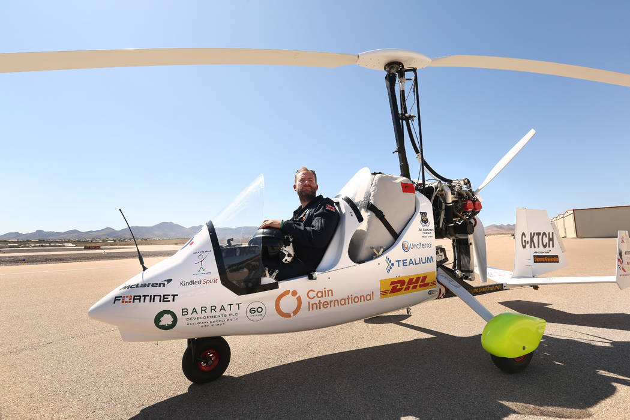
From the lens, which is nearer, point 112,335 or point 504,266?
point 112,335

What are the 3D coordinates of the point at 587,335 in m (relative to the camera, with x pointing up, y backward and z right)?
(-1.78, -4.39, 3.85)

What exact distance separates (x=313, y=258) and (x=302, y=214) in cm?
76

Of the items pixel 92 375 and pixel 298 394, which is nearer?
pixel 298 394

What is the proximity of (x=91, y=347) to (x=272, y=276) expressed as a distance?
10.8ft

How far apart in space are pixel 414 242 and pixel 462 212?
135cm

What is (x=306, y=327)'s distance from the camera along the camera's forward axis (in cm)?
321

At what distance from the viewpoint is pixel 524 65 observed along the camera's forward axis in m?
4.62

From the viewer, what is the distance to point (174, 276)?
2.82 m

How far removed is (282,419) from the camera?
2467 mm

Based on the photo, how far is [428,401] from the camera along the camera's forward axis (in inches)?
105

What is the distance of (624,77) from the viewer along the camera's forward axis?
15.3 feet

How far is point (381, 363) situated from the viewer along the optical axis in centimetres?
355

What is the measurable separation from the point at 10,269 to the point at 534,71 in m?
22.5

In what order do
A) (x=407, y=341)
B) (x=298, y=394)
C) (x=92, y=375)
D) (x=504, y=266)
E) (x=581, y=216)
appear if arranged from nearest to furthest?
(x=298, y=394) → (x=92, y=375) → (x=407, y=341) → (x=504, y=266) → (x=581, y=216)

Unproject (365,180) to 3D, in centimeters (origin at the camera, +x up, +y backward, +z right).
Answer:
(39, -412, 68)

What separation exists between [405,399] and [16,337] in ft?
19.1

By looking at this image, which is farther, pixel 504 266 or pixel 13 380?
pixel 504 266

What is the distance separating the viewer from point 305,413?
8.34 feet

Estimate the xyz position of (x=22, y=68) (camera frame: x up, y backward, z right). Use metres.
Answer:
(1.24, -2.71, -2.56)

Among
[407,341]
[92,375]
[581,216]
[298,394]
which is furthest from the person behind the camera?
[581,216]

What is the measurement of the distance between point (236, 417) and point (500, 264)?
548 inches

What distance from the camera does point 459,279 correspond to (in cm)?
486
